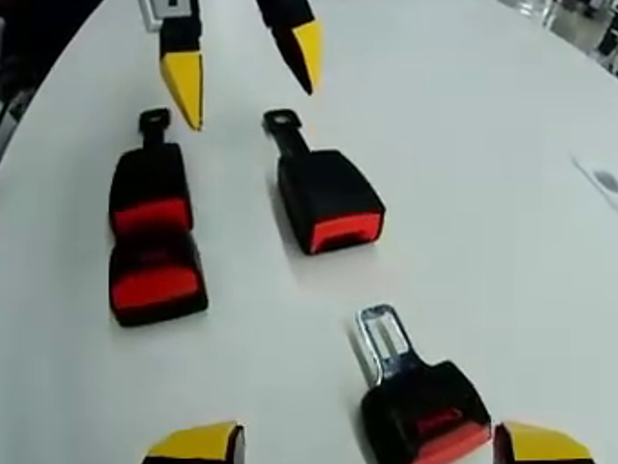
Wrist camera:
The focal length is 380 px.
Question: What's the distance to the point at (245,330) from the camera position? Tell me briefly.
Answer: About 19.6 centimetres.

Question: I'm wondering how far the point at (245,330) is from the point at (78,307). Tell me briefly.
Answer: Around 10.2 centimetres.

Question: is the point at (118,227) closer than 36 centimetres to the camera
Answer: yes

